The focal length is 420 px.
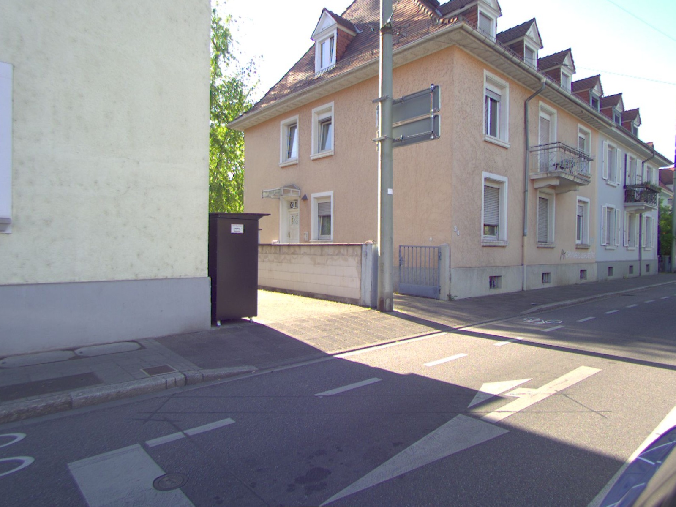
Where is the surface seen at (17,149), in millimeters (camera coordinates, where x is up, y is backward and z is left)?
(1302, -5218, 4185)

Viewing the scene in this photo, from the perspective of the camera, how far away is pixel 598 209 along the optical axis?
68.7 ft

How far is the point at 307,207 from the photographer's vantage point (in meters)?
17.1

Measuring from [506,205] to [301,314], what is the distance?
9.26 m

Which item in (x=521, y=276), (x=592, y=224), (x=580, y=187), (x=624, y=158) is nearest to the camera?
(x=521, y=276)

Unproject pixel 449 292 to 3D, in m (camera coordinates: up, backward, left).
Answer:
(-1.07, -12.24, -3.17)

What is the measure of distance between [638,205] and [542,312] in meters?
18.2

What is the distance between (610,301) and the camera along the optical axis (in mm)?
13492

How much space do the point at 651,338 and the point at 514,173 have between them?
8292mm

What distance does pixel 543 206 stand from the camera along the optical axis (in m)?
17.1

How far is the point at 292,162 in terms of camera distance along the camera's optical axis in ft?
58.1

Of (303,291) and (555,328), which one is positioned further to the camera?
(303,291)

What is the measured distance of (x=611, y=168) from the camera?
75.6 feet

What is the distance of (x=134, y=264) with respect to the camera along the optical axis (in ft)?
20.5

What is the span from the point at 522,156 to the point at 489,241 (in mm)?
3812

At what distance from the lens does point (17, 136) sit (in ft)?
17.1

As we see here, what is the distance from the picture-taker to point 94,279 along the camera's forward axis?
5.90 meters

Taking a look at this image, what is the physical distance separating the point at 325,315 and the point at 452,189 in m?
6.01

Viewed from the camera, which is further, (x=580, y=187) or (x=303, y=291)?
(x=580, y=187)

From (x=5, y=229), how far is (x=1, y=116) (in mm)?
1377

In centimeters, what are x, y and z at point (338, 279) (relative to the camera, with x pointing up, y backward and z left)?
(-66, -1081, 1)

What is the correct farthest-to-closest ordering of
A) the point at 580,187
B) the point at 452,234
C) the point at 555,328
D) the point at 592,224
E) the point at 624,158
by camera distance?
the point at 624,158 → the point at 592,224 → the point at 580,187 → the point at 452,234 → the point at 555,328

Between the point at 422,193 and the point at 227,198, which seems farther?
the point at 227,198
